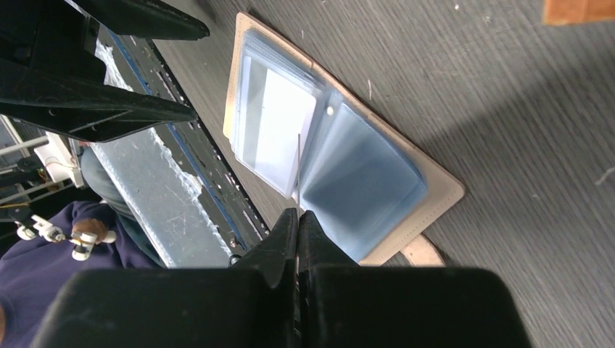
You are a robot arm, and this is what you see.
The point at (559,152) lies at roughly 4.4 inches from the camera.
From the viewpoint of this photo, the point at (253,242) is 13.2 inches away.
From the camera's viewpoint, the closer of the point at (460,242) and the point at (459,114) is the point at (459,114).
